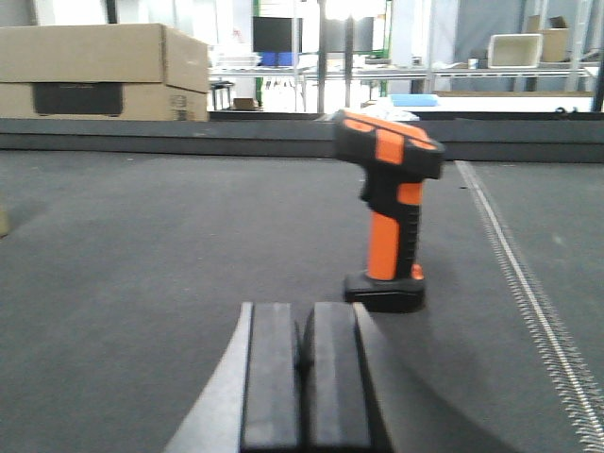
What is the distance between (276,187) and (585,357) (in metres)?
0.562

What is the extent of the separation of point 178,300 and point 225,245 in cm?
13.8

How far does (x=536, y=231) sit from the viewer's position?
62.1cm

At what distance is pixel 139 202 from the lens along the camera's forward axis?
2.546 ft

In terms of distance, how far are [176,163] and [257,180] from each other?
0.242 m

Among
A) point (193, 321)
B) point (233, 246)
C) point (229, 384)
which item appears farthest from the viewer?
point (233, 246)

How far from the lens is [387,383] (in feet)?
0.288

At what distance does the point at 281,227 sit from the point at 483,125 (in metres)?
0.547

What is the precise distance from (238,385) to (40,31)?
1.284 m

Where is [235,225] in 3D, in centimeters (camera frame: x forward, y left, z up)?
(66.3, 9.7, -1.7)

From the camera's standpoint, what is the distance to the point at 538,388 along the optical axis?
0.341 meters

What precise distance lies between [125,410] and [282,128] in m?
0.799

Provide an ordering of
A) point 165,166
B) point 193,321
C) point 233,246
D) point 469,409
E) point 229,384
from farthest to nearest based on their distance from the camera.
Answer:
point 165,166 > point 233,246 > point 193,321 > point 469,409 > point 229,384

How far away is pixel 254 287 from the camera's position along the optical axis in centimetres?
49.0

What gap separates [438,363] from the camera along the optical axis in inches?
14.64

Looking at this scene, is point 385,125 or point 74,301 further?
point 74,301

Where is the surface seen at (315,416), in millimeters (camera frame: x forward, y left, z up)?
(82, -2, -36)

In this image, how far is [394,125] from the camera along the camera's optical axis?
0.386 meters

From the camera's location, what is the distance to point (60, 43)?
1.117 metres

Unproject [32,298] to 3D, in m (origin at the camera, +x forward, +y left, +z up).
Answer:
(0.479, 0.277, -0.087)

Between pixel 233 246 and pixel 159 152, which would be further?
pixel 159 152

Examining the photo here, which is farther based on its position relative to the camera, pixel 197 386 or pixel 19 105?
pixel 19 105

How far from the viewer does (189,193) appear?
81.6cm
